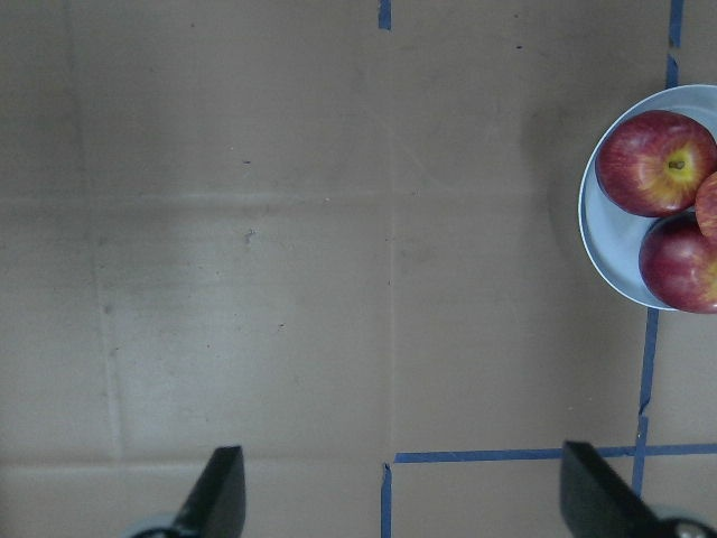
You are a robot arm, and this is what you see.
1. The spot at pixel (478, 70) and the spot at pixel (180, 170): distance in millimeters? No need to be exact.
257 mm
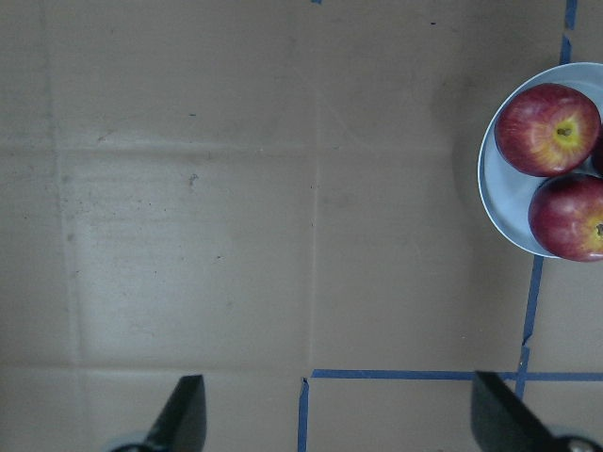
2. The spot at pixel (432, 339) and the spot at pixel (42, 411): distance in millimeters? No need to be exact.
431 mm
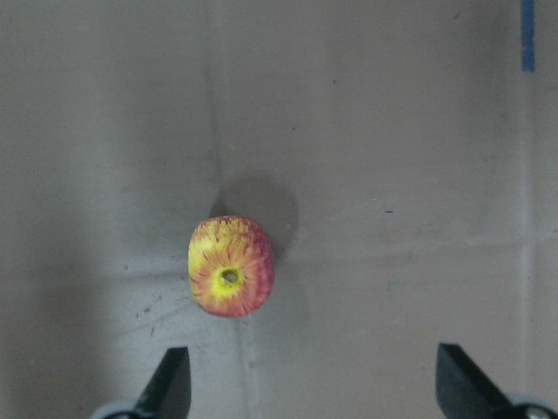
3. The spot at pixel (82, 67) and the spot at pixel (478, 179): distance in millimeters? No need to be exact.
329 mm
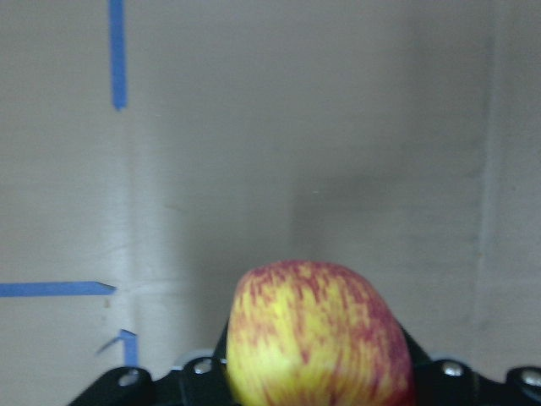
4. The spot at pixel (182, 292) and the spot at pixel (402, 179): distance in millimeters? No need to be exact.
171 mm
